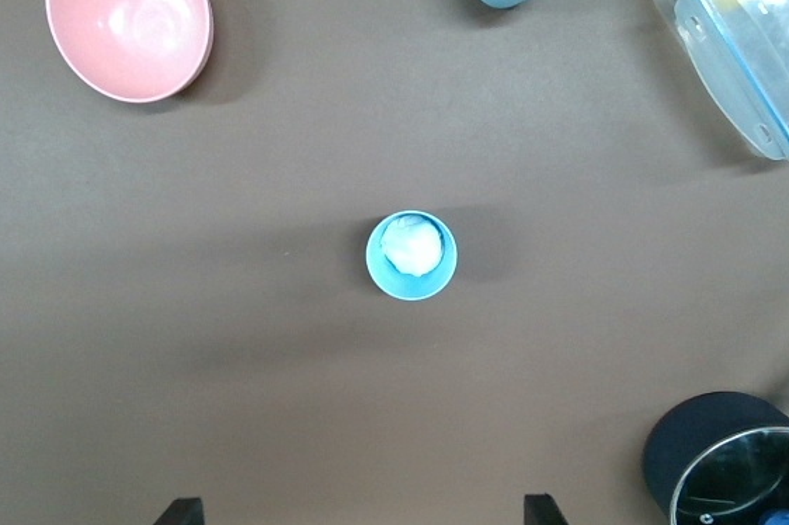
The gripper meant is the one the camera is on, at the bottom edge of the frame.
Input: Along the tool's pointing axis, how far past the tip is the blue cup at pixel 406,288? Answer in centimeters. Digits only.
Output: 36.2
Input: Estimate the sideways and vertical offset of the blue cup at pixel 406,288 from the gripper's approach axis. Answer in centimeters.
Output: right 1.8, up 3.4
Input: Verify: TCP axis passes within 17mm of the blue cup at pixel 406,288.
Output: No
